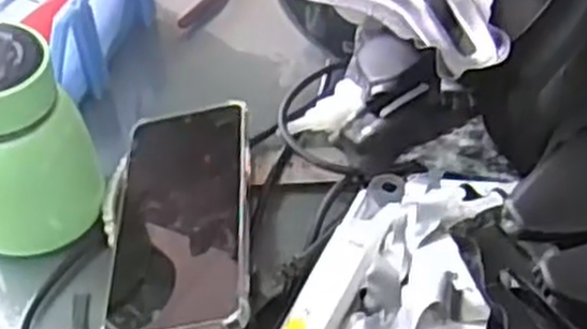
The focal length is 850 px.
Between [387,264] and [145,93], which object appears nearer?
[387,264]

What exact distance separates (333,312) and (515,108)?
15.5cm

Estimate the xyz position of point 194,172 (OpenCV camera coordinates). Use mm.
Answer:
(-58, 4, 509)

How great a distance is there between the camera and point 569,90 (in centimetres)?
46.6

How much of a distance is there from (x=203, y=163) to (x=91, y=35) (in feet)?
0.438

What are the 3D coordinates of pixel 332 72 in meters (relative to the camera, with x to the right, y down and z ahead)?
(0.027, -0.065, 0.594)

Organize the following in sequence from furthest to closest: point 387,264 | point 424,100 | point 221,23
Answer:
1. point 221,23
2. point 424,100
3. point 387,264

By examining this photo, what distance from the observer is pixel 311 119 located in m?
0.558

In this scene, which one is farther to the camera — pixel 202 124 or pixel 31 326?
pixel 202 124

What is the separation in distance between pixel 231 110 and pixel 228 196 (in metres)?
0.074

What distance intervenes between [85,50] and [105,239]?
0.145 m

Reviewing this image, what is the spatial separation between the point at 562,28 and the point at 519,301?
0.159 metres

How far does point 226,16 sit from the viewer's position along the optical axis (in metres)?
0.685

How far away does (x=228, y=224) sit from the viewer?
0.475 m

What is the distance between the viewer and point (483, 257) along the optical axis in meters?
0.410

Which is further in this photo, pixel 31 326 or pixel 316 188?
pixel 316 188

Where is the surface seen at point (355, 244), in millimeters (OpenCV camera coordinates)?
(34, 44, 468)

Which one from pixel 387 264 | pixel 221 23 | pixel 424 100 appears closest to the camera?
pixel 387 264

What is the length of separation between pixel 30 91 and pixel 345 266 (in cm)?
18.9

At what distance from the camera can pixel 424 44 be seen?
488mm

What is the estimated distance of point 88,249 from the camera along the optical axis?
498 mm

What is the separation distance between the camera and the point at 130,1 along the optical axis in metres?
0.640

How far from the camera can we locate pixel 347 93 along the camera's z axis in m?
0.567
